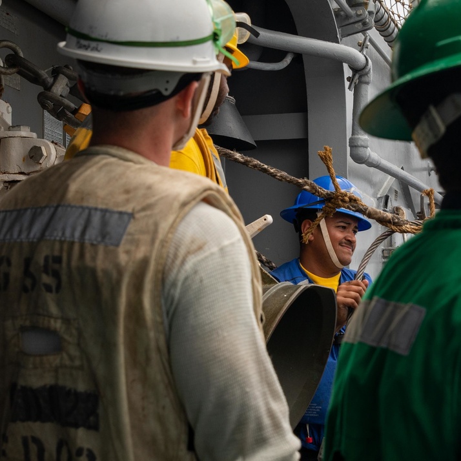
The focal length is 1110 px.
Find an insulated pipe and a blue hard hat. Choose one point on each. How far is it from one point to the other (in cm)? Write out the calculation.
Insulated pipe: pixel (359, 95), depth ≈ 405.6 cm
Blue hard hat: pixel (320, 203), depth ≈ 296.9 cm
Difference in the image plane ≈ 44.3 cm
Depth difference = 405.6 - 296.9 = 108.7 cm
Total distance = √(difference in the image plane² + depth difference²) = √(44.3² + 108.7²) = 117.4 cm
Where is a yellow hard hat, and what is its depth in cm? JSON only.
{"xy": [236, 52], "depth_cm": 235.2}
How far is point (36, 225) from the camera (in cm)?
155.7
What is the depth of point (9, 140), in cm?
250.2
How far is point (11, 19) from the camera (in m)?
3.145
